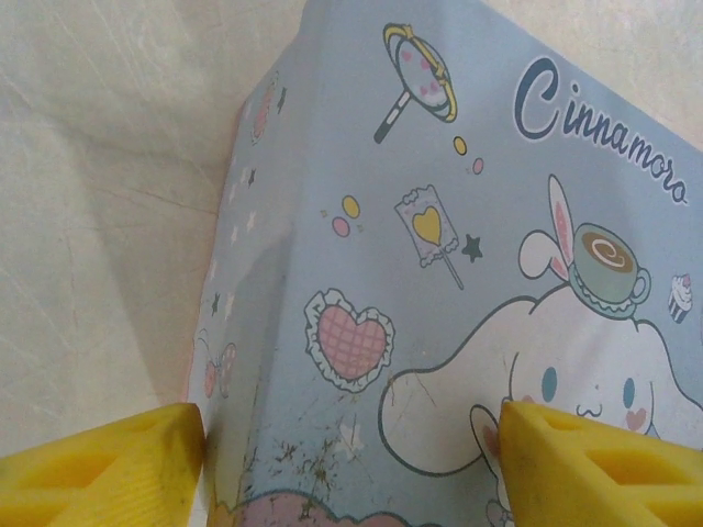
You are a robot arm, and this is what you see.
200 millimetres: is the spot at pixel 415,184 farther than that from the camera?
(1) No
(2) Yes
1

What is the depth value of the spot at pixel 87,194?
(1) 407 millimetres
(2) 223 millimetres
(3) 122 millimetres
3

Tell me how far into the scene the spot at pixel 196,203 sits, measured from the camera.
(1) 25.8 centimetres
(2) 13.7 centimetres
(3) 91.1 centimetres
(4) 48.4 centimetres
2

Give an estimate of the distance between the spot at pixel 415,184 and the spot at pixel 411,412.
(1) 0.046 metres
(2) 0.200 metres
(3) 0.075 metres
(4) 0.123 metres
1

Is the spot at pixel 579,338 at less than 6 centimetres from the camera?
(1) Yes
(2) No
2

